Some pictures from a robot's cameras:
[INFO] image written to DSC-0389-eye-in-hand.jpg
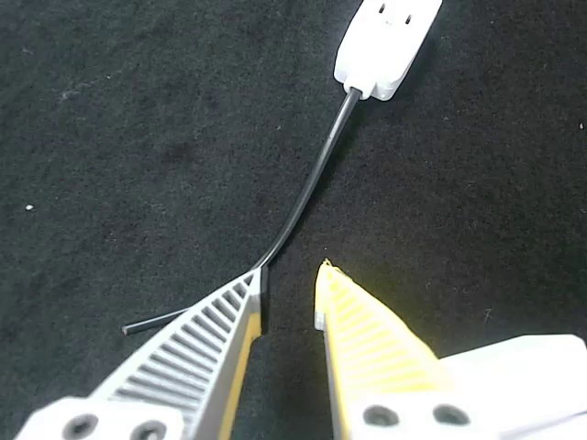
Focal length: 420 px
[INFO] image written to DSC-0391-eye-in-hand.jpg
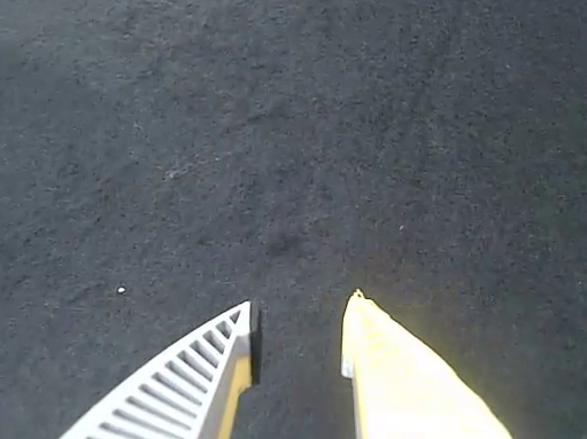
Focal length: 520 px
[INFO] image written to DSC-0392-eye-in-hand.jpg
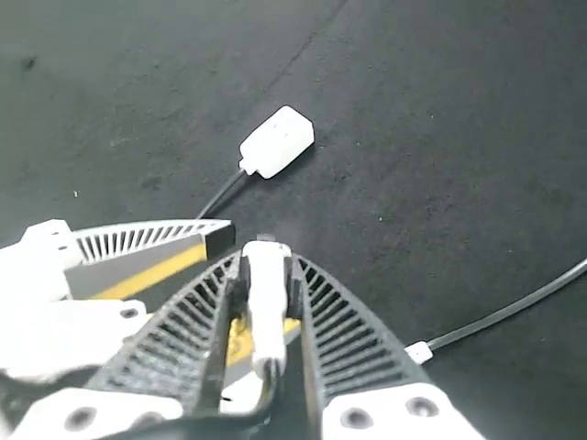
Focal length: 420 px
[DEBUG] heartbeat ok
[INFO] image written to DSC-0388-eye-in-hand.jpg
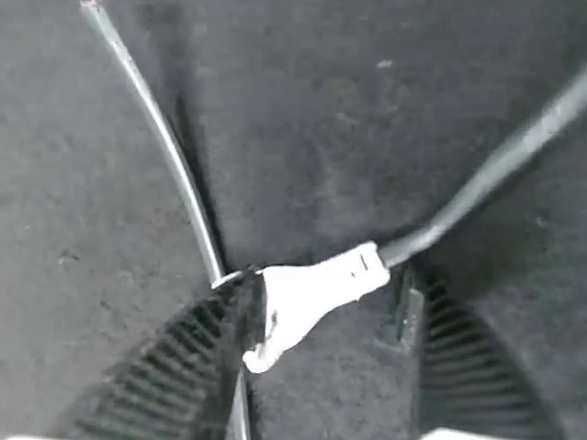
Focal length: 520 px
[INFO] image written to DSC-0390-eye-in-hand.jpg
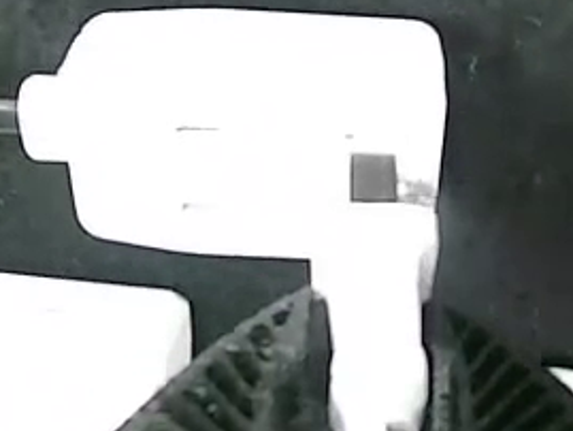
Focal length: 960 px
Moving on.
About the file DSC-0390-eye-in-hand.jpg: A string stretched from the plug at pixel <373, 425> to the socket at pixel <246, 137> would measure 4 centimetres.
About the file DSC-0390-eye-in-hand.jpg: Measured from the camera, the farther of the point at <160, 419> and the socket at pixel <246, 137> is the socket at pixel <246, 137>.
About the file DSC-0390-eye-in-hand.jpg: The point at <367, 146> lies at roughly 13 centimetres from the camera.
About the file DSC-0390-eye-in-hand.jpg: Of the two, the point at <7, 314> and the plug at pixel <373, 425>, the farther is the point at <7, 314>.
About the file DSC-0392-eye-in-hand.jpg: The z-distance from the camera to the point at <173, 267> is 17 centimetres.
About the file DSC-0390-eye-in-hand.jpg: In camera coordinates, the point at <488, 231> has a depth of 15 centimetres.
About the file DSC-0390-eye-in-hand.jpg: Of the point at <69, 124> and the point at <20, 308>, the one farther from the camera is the point at <20, 308>.
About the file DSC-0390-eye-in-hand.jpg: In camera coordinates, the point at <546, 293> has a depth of 15 centimetres.
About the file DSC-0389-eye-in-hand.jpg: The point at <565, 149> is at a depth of 18 centimetres.
